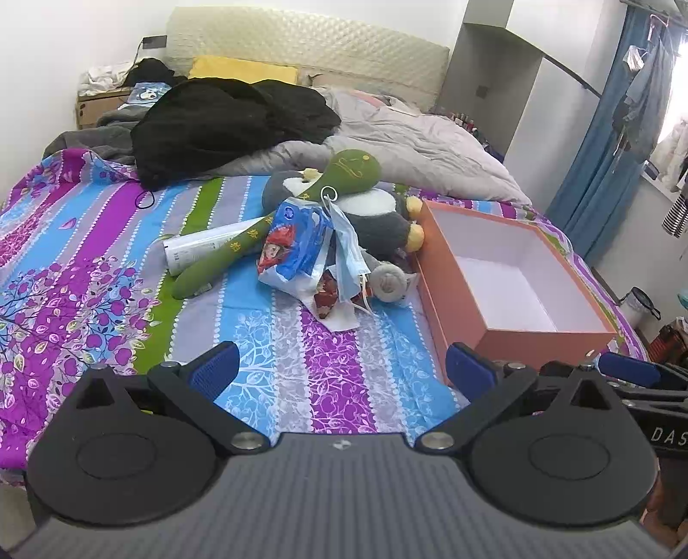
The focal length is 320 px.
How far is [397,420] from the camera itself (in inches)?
14.44

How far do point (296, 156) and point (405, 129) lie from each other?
24.70 inches

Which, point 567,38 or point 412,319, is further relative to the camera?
point 567,38

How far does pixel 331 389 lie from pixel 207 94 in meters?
0.737

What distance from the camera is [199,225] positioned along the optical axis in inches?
22.41

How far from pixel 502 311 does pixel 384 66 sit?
1.835 meters

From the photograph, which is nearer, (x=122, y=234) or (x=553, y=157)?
(x=122, y=234)

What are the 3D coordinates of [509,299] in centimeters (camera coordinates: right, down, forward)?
(34.6, 6.2, 61.0)

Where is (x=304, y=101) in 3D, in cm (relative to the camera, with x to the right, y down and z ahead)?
(-13.7, -58.6, 100.9)

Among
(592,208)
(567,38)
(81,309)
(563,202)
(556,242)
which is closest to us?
(81,309)

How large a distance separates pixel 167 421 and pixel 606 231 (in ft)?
8.790

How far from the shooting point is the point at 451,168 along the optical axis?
1008 millimetres

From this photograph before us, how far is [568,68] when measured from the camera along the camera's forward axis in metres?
1.426

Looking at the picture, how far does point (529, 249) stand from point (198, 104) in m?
0.881

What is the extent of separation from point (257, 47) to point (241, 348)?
74.69 inches

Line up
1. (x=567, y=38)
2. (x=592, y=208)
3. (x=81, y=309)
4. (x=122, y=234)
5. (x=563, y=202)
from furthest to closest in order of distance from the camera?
(x=563, y=202) → (x=592, y=208) → (x=567, y=38) → (x=122, y=234) → (x=81, y=309)

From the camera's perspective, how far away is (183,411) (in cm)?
6.7

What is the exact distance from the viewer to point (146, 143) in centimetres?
62.5

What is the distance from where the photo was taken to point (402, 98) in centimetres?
189.0

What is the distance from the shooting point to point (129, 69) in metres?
1.289

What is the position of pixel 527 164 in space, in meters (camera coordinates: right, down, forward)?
(1.322, -0.758, 1.964)

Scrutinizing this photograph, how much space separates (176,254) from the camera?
0.456 metres

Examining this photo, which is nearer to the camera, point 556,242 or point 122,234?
point 122,234
